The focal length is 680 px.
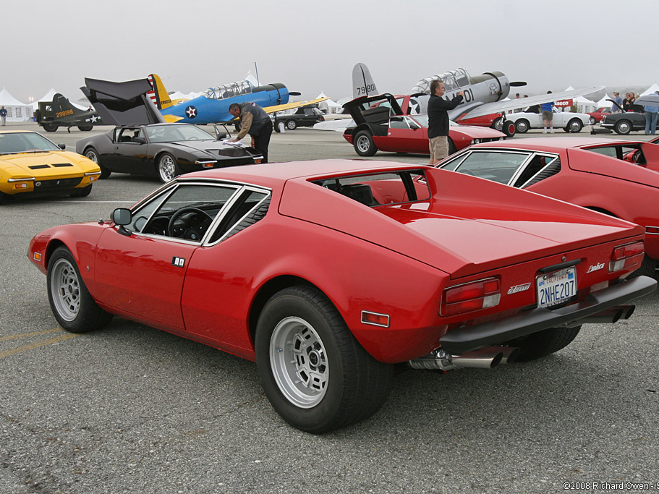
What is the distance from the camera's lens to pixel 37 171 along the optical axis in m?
11.4

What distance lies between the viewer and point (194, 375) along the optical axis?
4.09 m

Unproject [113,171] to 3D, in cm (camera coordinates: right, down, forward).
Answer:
(-479, -167, 1515)

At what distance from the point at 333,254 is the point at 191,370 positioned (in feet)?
5.08

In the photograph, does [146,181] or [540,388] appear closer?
[540,388]

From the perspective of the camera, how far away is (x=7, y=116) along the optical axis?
7930 centimetres

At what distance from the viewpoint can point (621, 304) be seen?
11.2 feet

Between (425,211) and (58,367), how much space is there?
97.3 inches

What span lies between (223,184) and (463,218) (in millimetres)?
1390

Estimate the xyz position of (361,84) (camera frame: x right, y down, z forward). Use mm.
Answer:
(1434, -7319, 30349)

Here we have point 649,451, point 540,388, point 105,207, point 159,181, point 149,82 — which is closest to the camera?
point 649,451

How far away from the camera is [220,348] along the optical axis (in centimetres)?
379

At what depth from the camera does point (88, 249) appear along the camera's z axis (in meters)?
4.60

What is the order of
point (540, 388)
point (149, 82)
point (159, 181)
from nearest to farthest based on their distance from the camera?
point (540, 388), point (159, 181), point (149, 82)

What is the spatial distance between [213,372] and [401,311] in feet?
5.60

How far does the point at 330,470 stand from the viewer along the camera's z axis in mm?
2944

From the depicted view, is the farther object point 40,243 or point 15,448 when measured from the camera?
point 40,243

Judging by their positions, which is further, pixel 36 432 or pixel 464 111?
pixel 464 111

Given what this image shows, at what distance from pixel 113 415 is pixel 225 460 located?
32.6 inches

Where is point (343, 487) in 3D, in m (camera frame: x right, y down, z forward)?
(0.06, 1.00, 2.80)

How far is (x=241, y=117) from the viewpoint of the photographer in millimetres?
15028

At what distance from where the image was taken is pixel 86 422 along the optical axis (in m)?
3.48

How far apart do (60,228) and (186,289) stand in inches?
65.7
